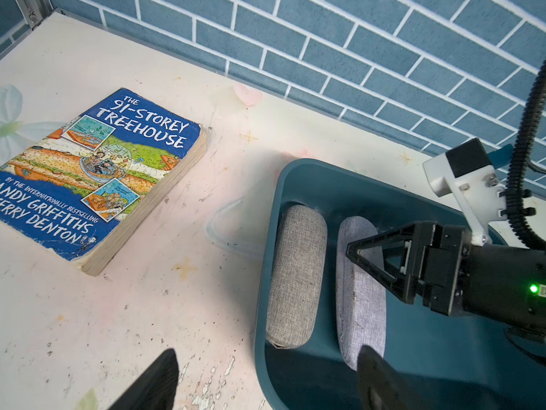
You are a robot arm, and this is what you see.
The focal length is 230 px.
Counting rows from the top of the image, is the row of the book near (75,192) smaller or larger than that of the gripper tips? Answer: smaller
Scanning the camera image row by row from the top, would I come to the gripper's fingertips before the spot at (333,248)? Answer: no
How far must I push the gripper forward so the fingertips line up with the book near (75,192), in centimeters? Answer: 15.3 cm
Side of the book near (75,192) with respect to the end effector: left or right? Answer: left
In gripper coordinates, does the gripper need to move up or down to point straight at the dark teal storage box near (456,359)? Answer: down
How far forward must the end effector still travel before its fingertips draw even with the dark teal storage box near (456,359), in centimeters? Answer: 12.8 cm
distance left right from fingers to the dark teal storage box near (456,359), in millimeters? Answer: right by 249 mm
